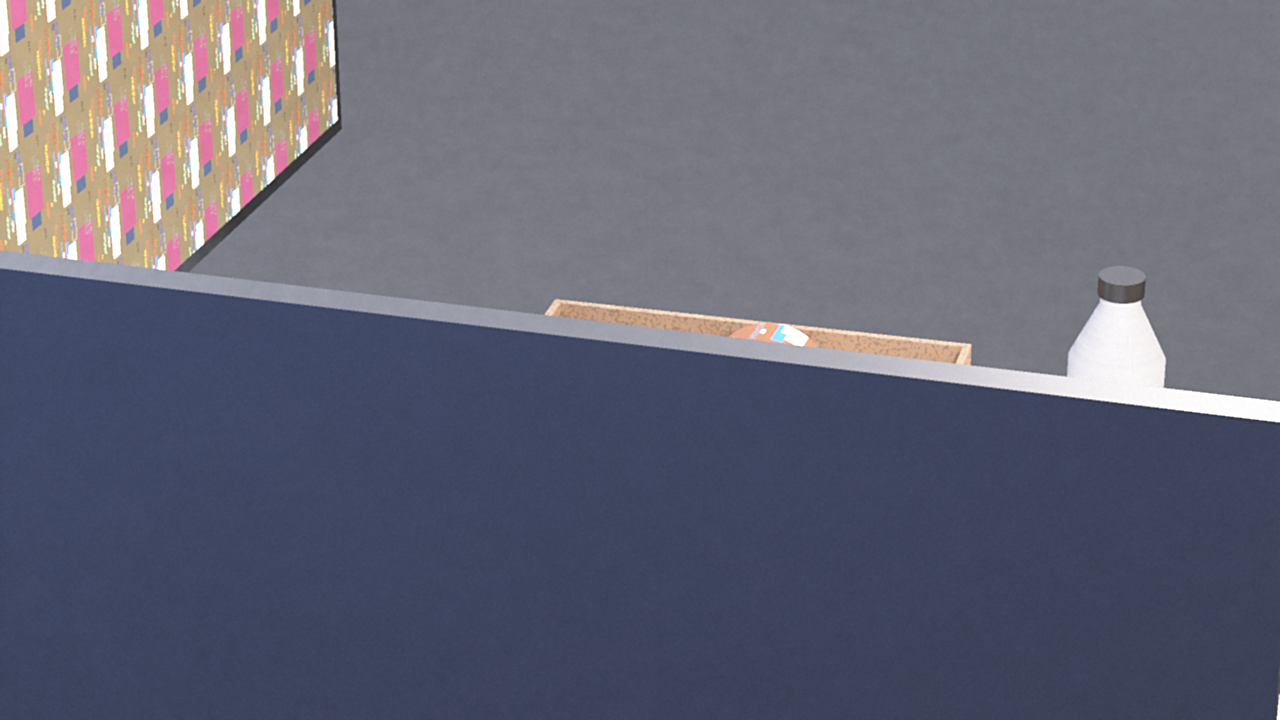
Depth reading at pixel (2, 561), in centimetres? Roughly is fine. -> About 173 cm
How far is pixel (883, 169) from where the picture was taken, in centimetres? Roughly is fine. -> About 522 cm
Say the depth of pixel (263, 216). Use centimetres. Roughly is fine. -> About 506 cm
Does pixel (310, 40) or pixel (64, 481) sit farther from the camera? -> Pixel (310, 40)
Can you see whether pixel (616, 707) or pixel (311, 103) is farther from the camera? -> Pixel (311, 103)
